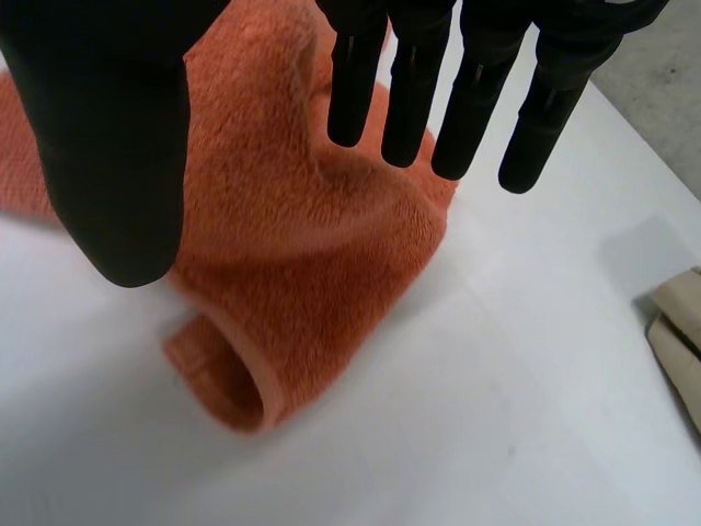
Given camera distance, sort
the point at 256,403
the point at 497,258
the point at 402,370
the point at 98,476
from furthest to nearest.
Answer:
1. the point at 497,258
2. the point at 402,370
3. the point at 256,403
4. the point at 98,476

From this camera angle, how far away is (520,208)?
0.347 meters

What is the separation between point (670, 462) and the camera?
27.5cm

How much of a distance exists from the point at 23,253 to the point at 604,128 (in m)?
0.632

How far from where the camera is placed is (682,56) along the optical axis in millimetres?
574

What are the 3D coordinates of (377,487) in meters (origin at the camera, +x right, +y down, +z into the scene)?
(0.013, 0.094, 0.177)

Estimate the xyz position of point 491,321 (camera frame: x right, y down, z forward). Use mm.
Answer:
(88, 38, 263)

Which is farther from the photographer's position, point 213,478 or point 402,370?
point 402,370

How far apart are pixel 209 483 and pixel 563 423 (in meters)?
0.200

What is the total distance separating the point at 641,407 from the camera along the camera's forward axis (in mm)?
290

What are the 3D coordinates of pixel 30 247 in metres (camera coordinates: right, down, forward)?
(-0.120, -0.005, 0.161)

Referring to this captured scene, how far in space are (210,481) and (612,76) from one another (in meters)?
0.744

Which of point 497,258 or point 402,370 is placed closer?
point 402,370

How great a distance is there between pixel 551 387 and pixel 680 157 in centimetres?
54.3

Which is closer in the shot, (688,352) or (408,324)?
(408,324)

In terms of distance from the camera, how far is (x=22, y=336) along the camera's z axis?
0.481ft

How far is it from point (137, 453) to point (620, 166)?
1.875 ft

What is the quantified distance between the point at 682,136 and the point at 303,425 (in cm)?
69.0

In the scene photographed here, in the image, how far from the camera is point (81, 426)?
0.466ft

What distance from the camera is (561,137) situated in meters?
0.467

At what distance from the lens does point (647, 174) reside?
21.61 inches

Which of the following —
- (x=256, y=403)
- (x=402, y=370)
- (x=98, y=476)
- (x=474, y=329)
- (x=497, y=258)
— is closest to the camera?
(x=98, y=476)

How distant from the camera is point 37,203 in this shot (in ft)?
0.563
